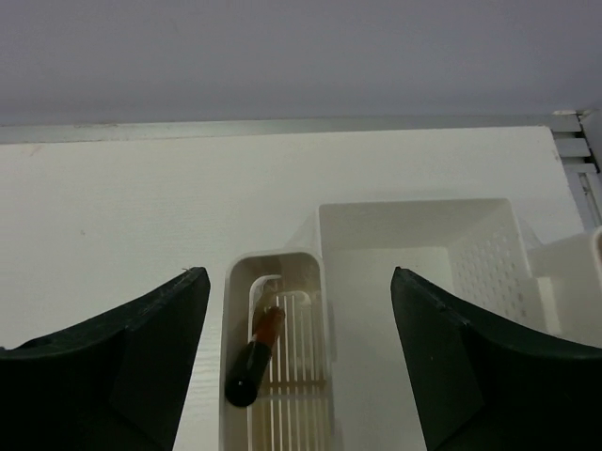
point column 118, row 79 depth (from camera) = 31.6 centimetres
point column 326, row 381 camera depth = 15.9 centimetres
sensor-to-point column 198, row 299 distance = 13.6 centimetres
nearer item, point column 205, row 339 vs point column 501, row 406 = point column 501, row 406
